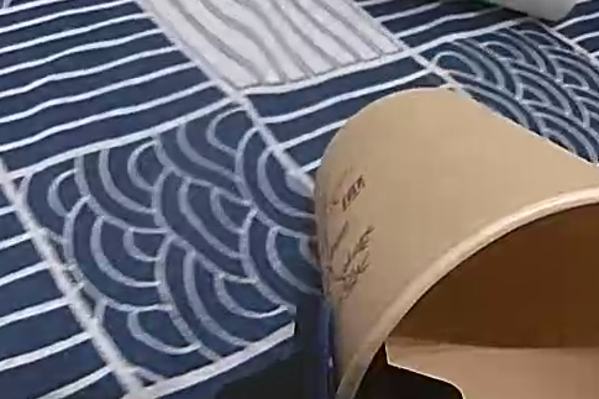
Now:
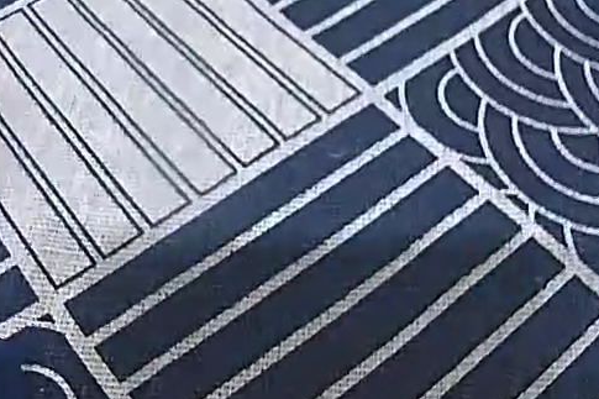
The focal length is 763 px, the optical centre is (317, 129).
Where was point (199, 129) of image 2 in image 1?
out of view
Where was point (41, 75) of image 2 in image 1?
hidden
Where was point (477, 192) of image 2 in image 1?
out of view
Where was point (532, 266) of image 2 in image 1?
out of view
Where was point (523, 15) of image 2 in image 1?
out of view
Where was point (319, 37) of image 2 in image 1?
out of view
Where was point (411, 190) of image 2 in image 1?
out of view
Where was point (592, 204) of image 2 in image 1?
out of view
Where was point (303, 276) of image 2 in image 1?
out of view
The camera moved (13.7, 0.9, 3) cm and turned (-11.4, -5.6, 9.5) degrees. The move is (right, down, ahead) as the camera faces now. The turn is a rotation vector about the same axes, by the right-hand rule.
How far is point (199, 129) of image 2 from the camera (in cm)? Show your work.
In image 1: out of view, so can't triangulate
Depth by eye: about 14.8 cm
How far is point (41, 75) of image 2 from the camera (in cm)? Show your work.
In image 1: hidden, so can't triangulate
Depth by eye: about 15.7 cm
